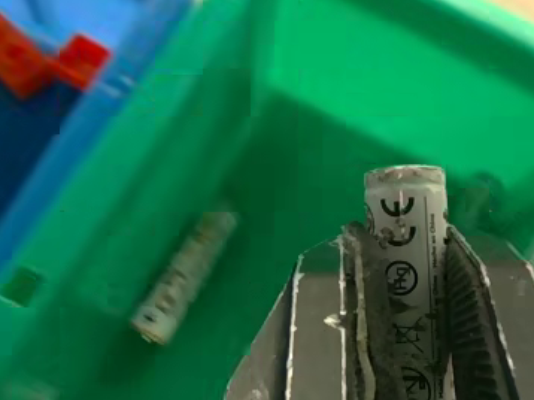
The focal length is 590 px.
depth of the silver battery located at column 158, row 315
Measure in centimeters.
17.9 cm
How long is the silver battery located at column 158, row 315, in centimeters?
4.7 cm
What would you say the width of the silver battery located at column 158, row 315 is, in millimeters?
12 mm
